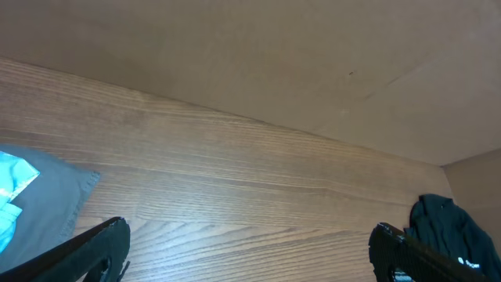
Straight-line range from the fingertips to the blue shirt at [12, 186]: 14.0 inches.
To reach the grey garment at [43, 205], the hand has to go left.
Moving straight along its axis, the tool tip reaches the level of the grey garment at [43, 205] after 7.0 inches.
